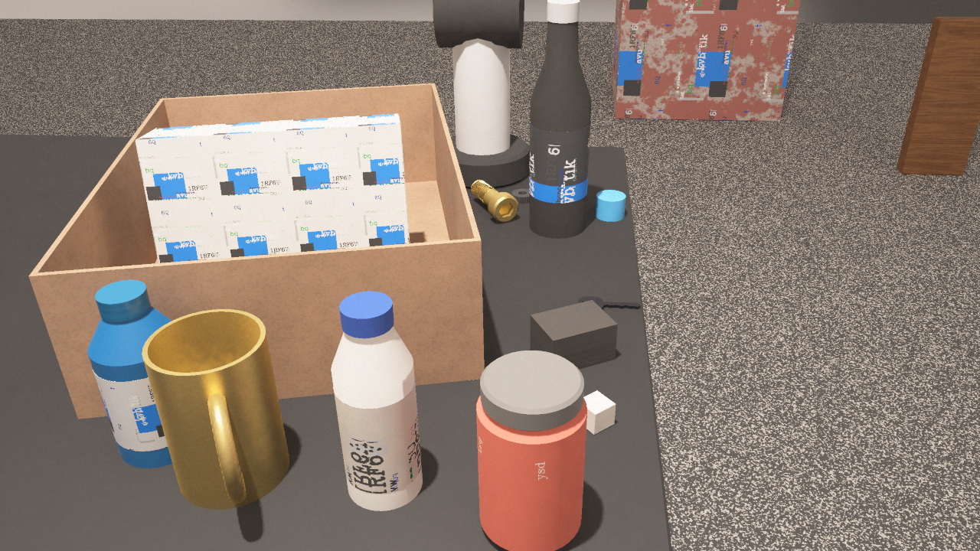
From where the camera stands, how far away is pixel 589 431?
1.832 feet

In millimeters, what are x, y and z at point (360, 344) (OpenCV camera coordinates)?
(-73, 39, 448)

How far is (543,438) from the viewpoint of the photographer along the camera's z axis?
1.372ft

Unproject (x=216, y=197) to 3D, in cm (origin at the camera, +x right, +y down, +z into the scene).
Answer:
(-22.8, -6.5, 66.1)

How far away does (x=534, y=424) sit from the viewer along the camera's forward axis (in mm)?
414

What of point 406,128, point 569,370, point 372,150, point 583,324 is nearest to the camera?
point 569,370

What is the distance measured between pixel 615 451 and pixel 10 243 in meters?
0.675

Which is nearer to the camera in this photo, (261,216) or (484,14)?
(261,216)

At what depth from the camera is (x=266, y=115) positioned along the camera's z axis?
88.8cm

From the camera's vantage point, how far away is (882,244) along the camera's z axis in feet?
7.519

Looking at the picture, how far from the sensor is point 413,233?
832 mm

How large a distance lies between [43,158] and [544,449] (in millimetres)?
921

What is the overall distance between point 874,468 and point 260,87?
3.199 meters

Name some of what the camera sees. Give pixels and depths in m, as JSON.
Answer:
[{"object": "block", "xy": [575, 334], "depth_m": 0.607}, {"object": "cylinder", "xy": [610, 205], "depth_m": 0.846}]

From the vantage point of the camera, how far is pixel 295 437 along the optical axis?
0.559m

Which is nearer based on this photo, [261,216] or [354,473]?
[354,473]

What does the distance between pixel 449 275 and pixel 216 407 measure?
0.618ft

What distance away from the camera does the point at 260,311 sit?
559 millimetres
